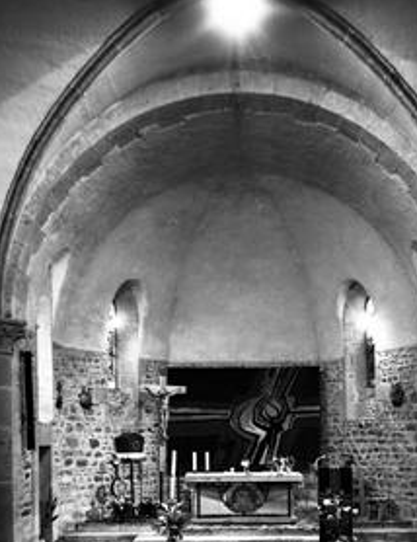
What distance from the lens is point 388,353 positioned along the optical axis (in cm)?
2147

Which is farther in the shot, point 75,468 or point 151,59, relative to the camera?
point 75,468

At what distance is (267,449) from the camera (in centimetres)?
2419

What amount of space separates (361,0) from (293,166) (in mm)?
7699

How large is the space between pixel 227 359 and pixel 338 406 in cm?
298

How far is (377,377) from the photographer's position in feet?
71.8

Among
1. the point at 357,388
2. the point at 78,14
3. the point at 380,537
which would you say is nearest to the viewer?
the point at 78,14

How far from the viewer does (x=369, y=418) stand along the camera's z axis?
22164 mm

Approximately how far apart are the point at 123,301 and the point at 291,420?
524 centimetres

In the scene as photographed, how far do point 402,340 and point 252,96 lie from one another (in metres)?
7.16

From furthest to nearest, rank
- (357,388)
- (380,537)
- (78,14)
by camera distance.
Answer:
(357,388) > (380,537) > (78,14)

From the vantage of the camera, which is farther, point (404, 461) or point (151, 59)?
point (404, 461)

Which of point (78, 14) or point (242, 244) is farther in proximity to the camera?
point (242, 244)

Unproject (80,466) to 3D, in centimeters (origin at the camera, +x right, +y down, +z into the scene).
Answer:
(-276, 425, 2106)

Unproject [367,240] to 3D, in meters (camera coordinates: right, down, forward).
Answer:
(3.57, -0.68, 21.25)

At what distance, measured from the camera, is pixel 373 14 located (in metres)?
13.3

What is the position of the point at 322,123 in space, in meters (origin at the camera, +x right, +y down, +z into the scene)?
(2.06, -2.66, 17.07)

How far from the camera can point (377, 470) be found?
70.8ft

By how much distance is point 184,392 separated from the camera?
952 inches

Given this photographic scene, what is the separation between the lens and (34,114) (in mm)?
14253

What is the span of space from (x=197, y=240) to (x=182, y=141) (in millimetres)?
4464

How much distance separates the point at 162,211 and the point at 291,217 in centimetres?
311

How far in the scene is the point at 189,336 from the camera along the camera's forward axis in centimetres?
2397
